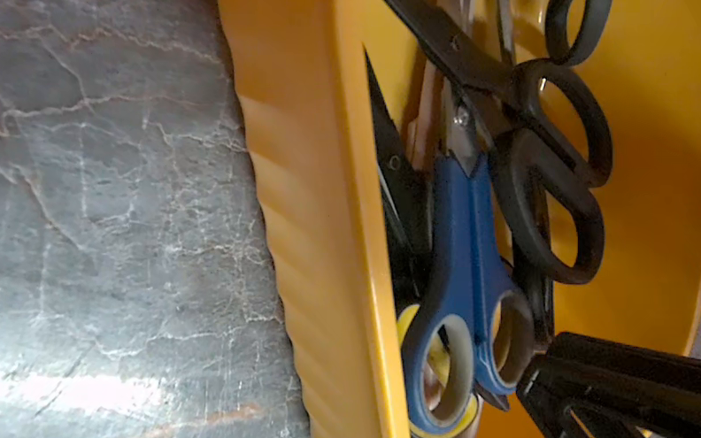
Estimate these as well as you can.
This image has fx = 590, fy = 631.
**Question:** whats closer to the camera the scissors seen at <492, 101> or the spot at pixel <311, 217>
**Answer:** spot at pixel <311, 217>

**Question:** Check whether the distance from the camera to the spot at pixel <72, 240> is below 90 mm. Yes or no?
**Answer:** No.

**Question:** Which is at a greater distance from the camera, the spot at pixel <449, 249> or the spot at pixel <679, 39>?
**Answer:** spot at pixel <679, 39>

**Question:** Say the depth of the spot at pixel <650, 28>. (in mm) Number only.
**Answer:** 226

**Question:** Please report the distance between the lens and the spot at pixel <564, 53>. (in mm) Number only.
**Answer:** 211

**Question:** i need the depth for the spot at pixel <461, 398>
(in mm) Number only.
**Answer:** 197

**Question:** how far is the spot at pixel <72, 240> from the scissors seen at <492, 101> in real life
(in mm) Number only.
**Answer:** 134

